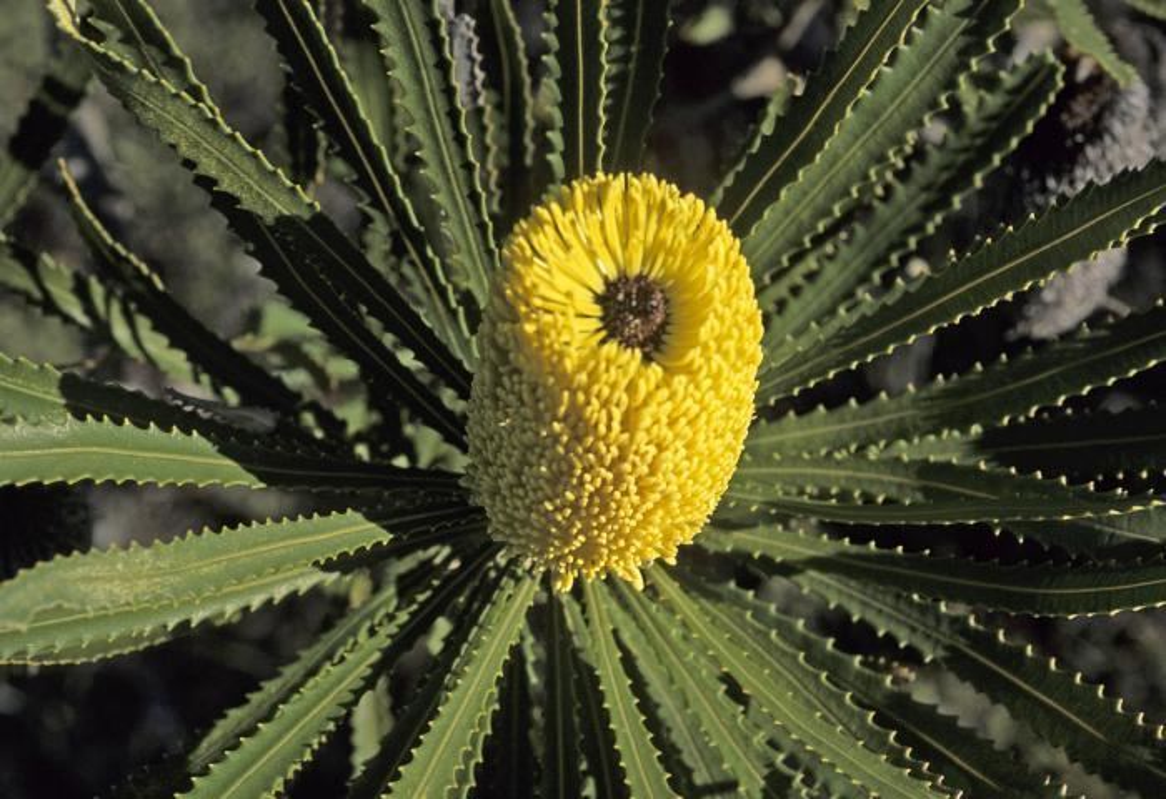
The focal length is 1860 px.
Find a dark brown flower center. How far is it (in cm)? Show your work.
Pixel: (635, 312)
Edges: (620, 275), (652, 353)
Size in pixels = √((652 − 620)² + (353 − 275)²) = 84 px
Actual size ≈ 1.8 cm
Depth = focal length × actual size ÷ size in pixels = 1860 × 1.8 ÷ 84 = 39.9 cm
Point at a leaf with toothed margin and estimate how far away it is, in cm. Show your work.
Pixel: (915, 493)
Edges: (732, 483), (1161, 503)
Size in pixels = √((1161 − 732)² + (503 − 483)²) = 429 px
Actual size ≈ 11.0 cm
Depth = focal length × actual size ÷ size in pixels = 1860 × 11.0 ÷ 429 = 47.7 cm
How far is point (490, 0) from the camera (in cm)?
48.9
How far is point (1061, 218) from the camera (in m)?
0.45
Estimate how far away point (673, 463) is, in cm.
42.1
